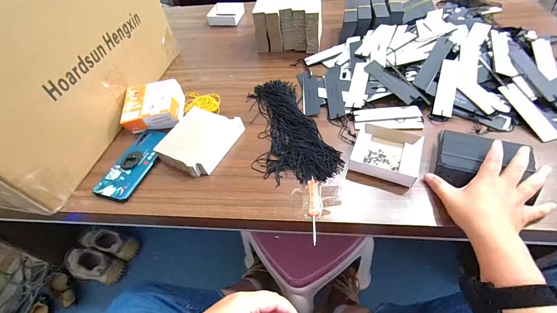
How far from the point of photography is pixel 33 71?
0.385 metres

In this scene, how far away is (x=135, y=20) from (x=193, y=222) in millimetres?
468

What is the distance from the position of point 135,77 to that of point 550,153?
81.9 cm

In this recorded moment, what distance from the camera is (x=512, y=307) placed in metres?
0.284

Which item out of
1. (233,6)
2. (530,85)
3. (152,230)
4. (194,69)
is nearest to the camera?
(530,85)

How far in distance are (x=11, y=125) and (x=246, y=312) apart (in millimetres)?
411

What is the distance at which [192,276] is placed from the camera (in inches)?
45.78

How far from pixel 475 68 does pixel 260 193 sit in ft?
1.643

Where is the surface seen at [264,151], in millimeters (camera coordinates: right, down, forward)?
(-27, -10, 494)

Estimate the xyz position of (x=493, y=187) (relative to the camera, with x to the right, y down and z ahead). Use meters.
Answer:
(0.295, 0.043, 0.357)

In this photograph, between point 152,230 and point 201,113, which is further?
point 152,230

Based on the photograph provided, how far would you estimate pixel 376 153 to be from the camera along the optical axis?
0.472 m

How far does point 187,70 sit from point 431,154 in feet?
2.044

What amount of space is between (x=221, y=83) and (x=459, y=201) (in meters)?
0.547

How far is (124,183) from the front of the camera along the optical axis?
0.460 meters

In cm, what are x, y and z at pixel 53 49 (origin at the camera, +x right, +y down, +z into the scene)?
(-35.1, -16.7, 40.8)

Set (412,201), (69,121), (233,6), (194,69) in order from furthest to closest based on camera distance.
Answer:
(233,6) → (194,69) → (69,121) → (412,201)

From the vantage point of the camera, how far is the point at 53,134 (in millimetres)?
432

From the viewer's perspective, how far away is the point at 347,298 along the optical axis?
75.3 cm

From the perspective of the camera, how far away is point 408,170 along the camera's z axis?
43.2 centimetres

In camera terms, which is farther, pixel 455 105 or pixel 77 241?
pixel 77 241

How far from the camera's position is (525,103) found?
1.604ft

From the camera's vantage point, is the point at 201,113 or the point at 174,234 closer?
the point at 201,113
